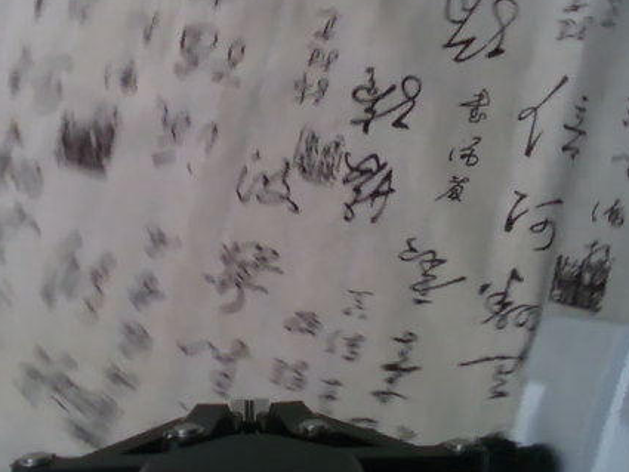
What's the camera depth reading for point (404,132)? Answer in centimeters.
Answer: 41 centimeters
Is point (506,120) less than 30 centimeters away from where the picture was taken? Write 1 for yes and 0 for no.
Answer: 0
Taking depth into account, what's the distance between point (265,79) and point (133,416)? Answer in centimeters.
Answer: 22 centimeters
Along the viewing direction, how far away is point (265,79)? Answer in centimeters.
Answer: 40 centimeters
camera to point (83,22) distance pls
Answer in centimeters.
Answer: 39 centimeters
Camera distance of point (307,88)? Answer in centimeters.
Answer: 40 centimeters
